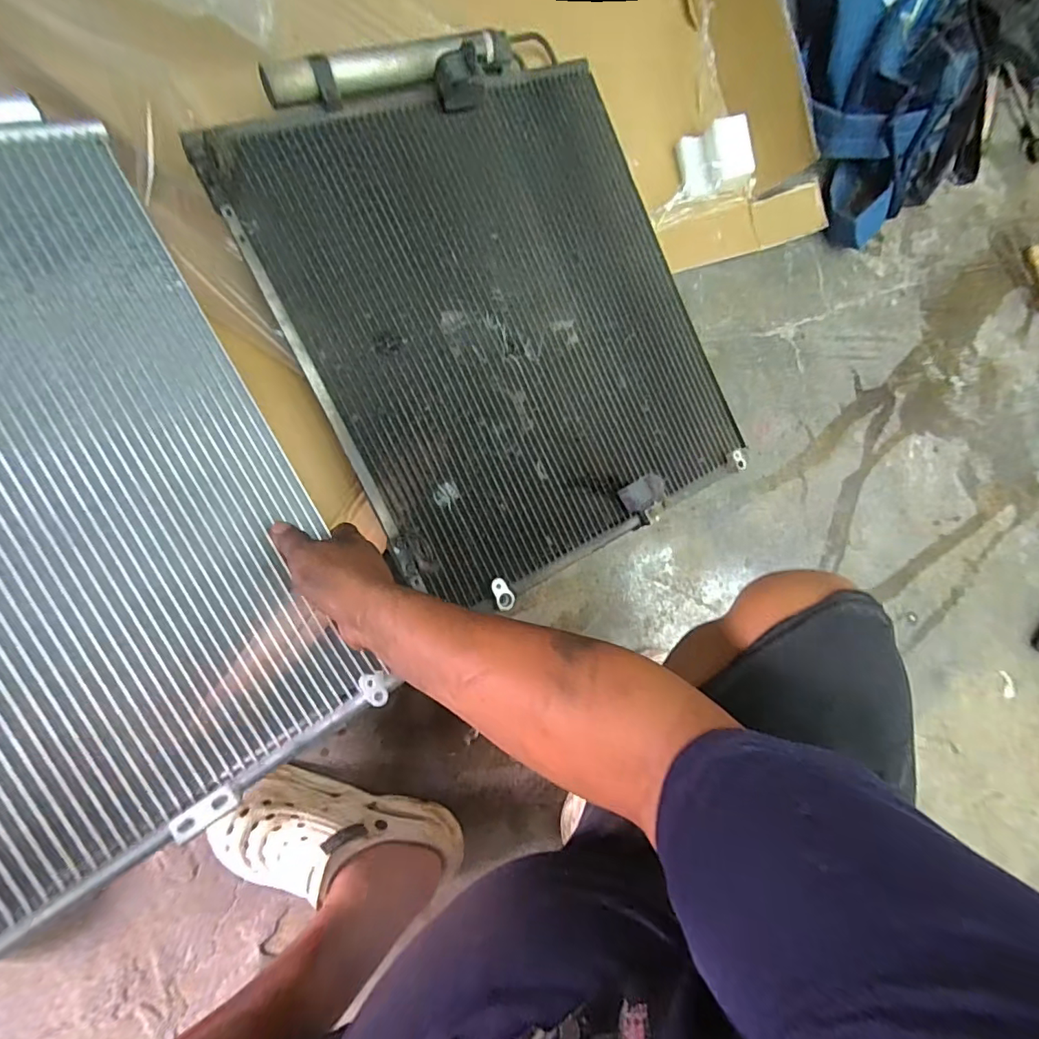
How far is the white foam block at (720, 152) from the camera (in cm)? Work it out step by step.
Edge pixels: (677, 165), (753, 149)
True size ~ 11.5 cm
Size in pixels = sqrt((753 - 677)**2 + (165 - 149)**2) = 78 px
Focal length ~ 500 px
Depth = focal length * true size / size in pixels = 500 * 11.5 / 78 = 73.7 cm
